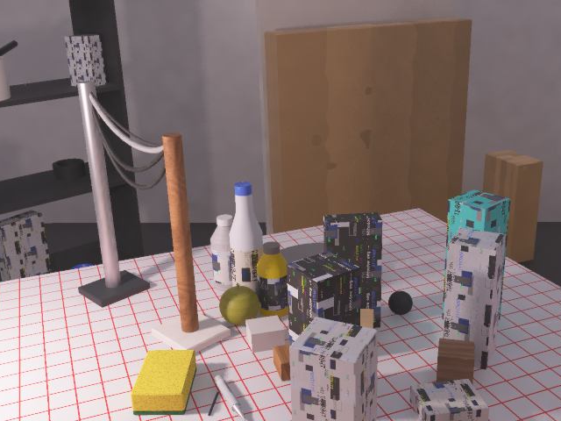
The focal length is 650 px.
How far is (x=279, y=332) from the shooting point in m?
1.06

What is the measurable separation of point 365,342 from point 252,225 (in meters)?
0.49

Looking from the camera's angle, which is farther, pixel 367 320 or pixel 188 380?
pixel 367 320

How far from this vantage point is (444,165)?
2.35 metres

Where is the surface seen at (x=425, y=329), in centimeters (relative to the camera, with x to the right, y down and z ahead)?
(24.6, 20.1, 110.9)

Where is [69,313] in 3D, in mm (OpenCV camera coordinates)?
(-392, 191, 1205)

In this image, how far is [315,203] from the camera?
2209 millimetres

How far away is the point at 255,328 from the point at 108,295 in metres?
0.34

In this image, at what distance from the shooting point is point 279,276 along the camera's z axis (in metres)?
1.14

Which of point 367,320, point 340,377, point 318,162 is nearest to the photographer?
point 340,377

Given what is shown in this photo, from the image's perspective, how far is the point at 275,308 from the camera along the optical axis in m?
1.16

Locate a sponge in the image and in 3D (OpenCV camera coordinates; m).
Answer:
(164,382), at (-0.165, 0.245, 0.926)

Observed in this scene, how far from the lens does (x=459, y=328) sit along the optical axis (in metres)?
0.99

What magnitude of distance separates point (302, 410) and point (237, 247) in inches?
18.87

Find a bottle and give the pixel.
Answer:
(273,281)

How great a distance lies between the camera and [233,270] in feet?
3.89

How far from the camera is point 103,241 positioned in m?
1.23

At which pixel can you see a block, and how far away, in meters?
(455, 360), 0.935 meters

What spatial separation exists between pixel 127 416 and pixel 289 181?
51.76 inches

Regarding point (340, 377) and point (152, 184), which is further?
point (152, 184)
